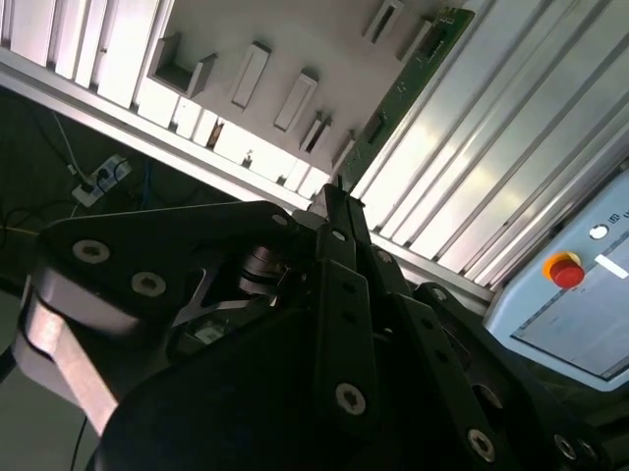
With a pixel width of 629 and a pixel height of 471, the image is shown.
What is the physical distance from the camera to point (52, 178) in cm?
132.6

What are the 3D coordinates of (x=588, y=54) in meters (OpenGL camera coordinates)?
(0.238, 0.154, -0.333)

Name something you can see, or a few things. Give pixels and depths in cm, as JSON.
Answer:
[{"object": "red button", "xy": [565, 270], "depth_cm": 38.9}]

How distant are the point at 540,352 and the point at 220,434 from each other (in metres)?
0.528

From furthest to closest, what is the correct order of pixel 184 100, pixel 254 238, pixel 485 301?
pixel 485 301 > pixel 184 100 > pixel 254 238

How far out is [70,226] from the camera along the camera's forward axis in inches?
3.03

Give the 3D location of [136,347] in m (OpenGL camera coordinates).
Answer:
(-0.033, -0.021, -0.072)

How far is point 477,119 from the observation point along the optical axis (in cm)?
36.6

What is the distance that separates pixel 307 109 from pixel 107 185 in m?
1.179

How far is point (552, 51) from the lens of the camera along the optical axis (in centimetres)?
33.4

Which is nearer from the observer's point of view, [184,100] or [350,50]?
[350,50]

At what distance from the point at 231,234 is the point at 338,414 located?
0.054 meters

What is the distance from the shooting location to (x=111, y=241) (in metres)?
0.079

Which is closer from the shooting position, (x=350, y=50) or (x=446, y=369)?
(x=446, y=369)

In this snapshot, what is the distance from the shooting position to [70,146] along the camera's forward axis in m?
1.264

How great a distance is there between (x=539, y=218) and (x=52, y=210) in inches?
60.75

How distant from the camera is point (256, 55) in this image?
33.0 centimetres

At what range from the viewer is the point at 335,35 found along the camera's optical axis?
1.077 feet
